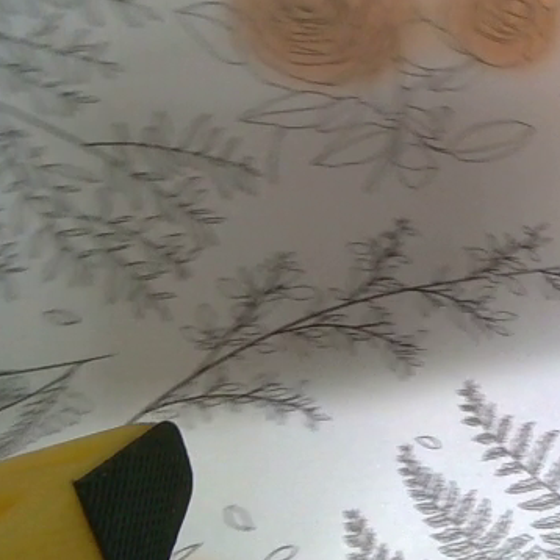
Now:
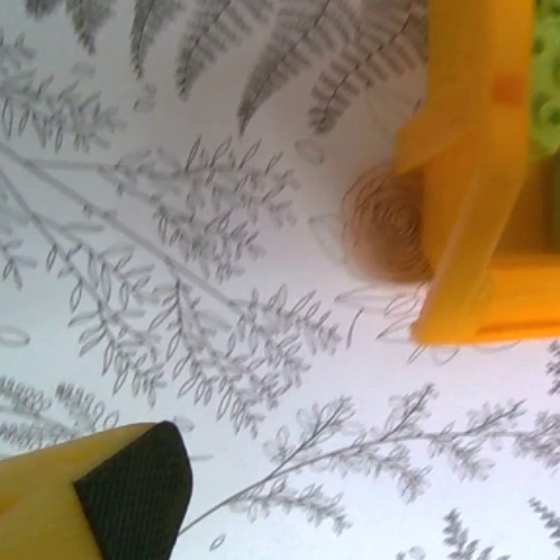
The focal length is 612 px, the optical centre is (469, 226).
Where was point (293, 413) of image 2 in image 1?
[213, 283]
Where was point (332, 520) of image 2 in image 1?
[301, 413]
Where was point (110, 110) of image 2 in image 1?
out of view
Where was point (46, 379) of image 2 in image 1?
out of view
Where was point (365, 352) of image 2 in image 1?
[299, 187]
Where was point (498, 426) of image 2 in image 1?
[513, 262]
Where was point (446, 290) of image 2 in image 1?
moved
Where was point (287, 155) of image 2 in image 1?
out of view
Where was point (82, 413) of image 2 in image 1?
out of view
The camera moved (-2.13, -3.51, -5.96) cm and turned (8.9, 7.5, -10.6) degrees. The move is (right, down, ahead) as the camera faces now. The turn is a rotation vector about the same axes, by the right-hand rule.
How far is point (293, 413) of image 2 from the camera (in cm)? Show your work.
In image 1: (213, 283)
Lens distortion: small
Corrected for the turn = (213, 283) rotated by (-8.9, -7.5, 10.6) degrees = (90, 327)
Shift in x = 90 - 293 = -203 px
Pixels from centre = 90 - 469 = -379 px
Depth = (focal length × move right - pixels from centre × move ahead) / shift = (612 × (-2.13) - (-379) × (-5.96)) / (-203) = (-1303.56 - 2258.84) / (-203) = -3562.4 / (-203) = 17.5 cm
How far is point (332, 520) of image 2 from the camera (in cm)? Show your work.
In image 1: (301, 413)
Lens distortion: small
Corrected for the turn = (301, 413) rotated by (-8.9, -7.5, 10.6) degrees = (153, 489)
Shift in x = 153 - 332 = -179 px
Pixels from centre = 153 - 469 = -316 px
Depth = (focal length × move right - pixels from centre × move ahead) / shift = (612 × (-2.13) - (-316) × (-5.96)) / (-179) = (-1303.56 - 1883.36) / (-179) = -3186.92 / (-179) = 17.8 cm
